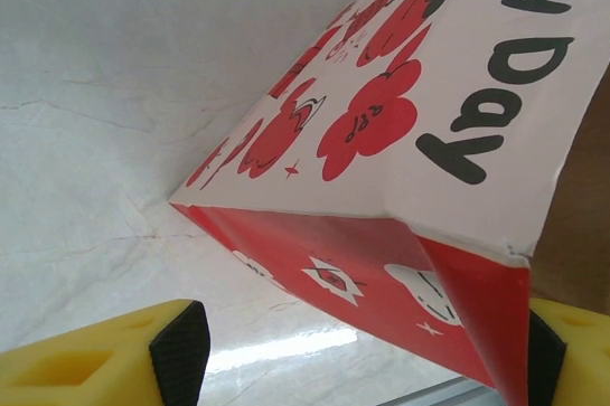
Please report the up or down distance, in the wrist camera image, between the gripper's pointing line and the paper bag at (384, 187). Up: 30 millimeters
Measure the sideways offset of the paper bag at (384, 187) from the jaws. Right: 5 millimeters
Checking: how far is the paper bag at (384, 187) from my camera right now? 85 millimeters
